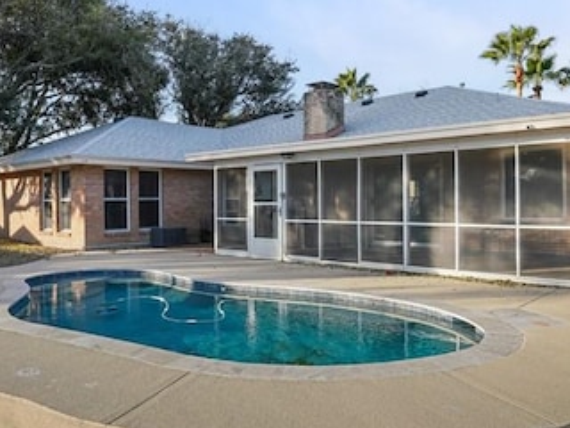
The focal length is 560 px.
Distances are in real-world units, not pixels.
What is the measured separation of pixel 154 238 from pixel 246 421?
1279 cm

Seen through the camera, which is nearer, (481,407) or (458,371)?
(481,407)

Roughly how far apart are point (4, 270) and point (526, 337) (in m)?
9.27

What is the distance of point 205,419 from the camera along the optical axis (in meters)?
3.28

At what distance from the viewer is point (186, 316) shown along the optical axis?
26.1 ft

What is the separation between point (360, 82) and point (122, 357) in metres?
26.9

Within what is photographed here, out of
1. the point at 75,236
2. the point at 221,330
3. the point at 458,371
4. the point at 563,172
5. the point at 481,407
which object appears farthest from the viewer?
the point at 75,236

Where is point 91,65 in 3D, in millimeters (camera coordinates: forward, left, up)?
(20991, 7577, 5815)

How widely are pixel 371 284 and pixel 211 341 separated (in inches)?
128

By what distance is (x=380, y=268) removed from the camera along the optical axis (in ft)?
35.0

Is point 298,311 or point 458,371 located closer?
point 458,371

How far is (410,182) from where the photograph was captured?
10226 millimetres

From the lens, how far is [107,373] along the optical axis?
4.17 metres

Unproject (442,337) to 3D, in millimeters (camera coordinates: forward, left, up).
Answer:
(6535, -1772, -1402)

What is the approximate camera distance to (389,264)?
34.8 ft

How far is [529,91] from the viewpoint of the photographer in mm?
24106

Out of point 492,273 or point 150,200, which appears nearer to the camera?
point 492,273

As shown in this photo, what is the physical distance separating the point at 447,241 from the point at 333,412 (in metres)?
6.84

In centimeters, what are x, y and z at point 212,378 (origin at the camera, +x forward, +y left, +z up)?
(413, 54, -122)

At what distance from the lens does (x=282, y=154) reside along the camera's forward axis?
39.2 ft

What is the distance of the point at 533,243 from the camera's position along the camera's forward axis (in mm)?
8945

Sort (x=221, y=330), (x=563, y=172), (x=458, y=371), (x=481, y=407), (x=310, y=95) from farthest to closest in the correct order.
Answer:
(x=310, y=95)
(x=563, y=172)
(x=221, y=330)
(x=458, y=371)
(x=481, y=407)

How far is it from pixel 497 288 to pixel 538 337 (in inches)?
125
